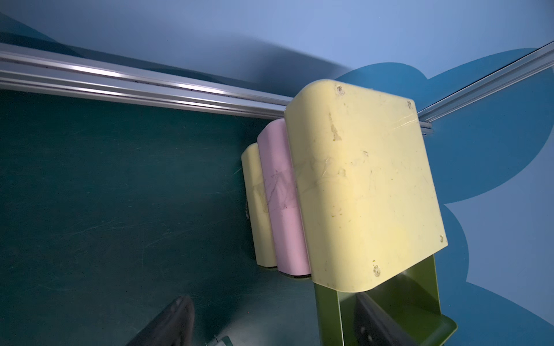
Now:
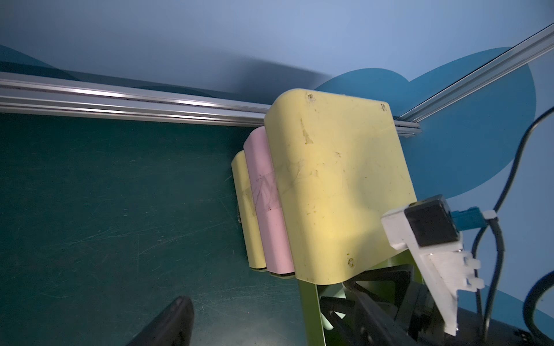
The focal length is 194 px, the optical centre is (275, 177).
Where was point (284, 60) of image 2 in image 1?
[304, 48]
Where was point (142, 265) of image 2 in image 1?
[147, 259]
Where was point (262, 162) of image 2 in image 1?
[279, 157]
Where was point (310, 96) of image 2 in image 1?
[339, 88]
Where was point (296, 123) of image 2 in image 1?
[324, 117]
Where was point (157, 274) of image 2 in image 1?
[163, 268]
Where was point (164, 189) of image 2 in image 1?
[171, 179]
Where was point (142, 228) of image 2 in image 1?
[147, 220]
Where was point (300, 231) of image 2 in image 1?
[323, 234]
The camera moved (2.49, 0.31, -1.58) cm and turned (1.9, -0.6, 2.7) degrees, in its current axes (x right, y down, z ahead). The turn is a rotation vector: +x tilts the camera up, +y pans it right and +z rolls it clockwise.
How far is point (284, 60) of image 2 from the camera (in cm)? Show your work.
Match in image 1: (304, 48)
Lens distortion: small, but non-square pixels can throw off triangulation
Depth ≈ 33.8 cm
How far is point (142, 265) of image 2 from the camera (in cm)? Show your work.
Match in image 1: (147, 259)
Lens distortion: small, but non-square pixels can throw off triangulation
Depth ≈ 29.2 cm
